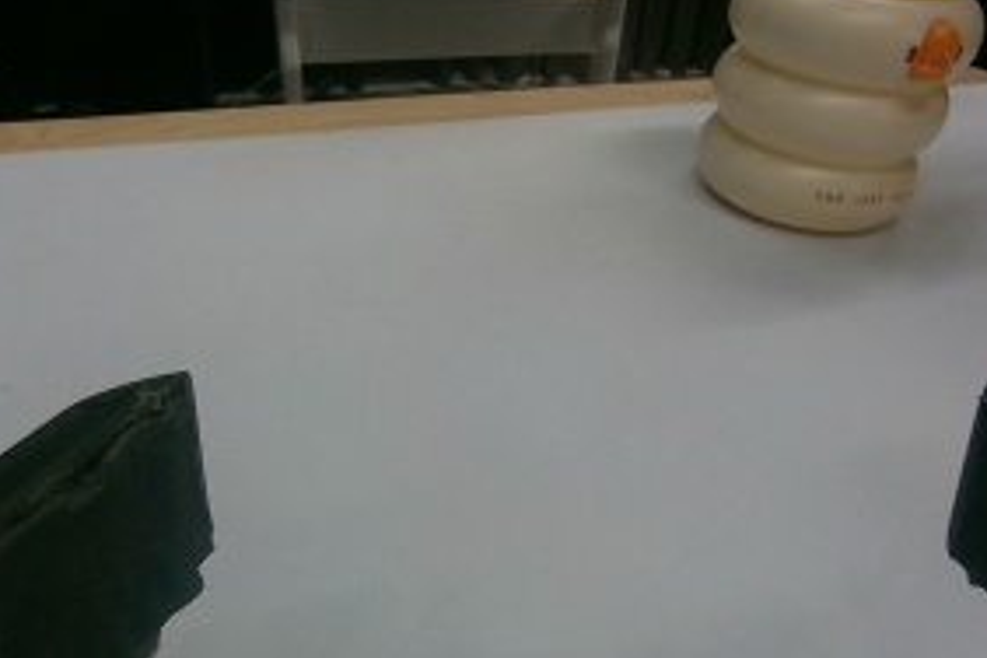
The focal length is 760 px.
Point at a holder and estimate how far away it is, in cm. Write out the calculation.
Position in the image: (834, 99)
Edge pixels: (714, 69), (943, 120)
Span in pixels = sqrt((943 - 714)^2 + (120 - 69)^2) = 235 px
Physical span: about 9.8 cm
Distance = focal length * physical span / span in pixels = 760 * 9.8 / 235 = 31.7 cm
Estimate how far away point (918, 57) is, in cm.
28.9
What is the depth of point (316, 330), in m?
0.261
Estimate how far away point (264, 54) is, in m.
1.668
